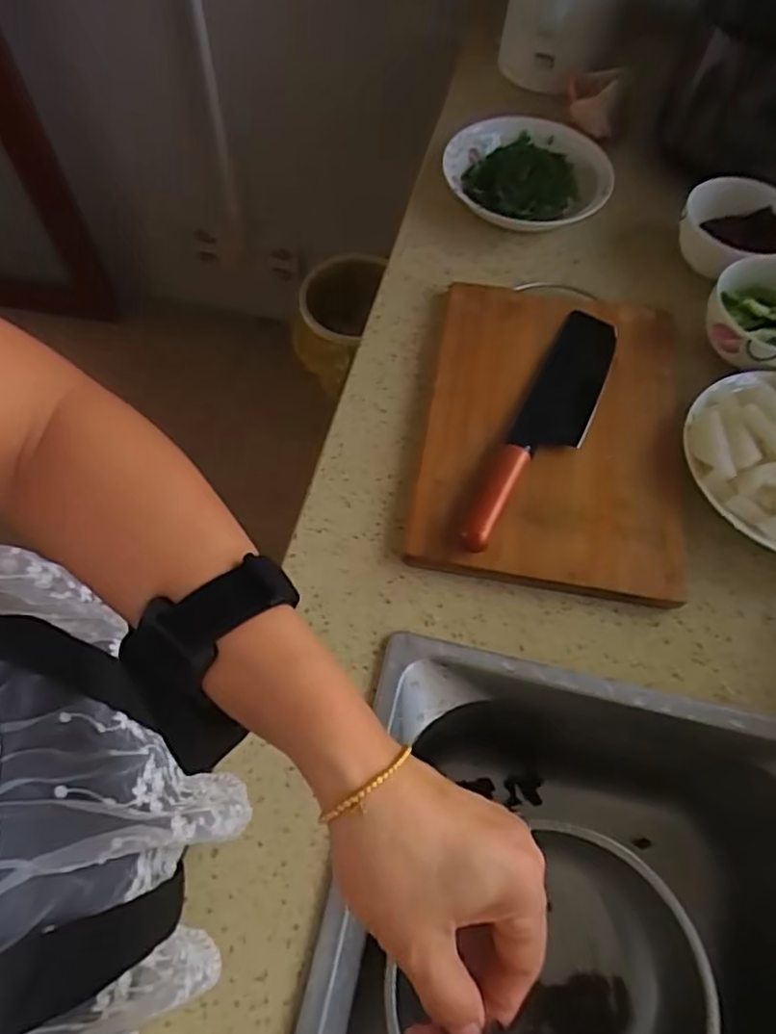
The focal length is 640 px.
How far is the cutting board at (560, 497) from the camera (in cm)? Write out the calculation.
Endpoints: (542, 292), (542, 585)
Real span ~ 28.0 cm
Span in the image = 585 - 292 = 293 px
Distance = focal length * real span / span in the image = 640 * 28.0 / 293 = 61.2 cm
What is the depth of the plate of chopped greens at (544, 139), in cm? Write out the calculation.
Endpoints: (443, 174), (614, 174)
Real span ~ 21.6 cm
Span in the image = 614 - 443 = 171 px
Distance = focal length * real span / span in the image = 640 * 21.6 / 171 = 80.8 cm
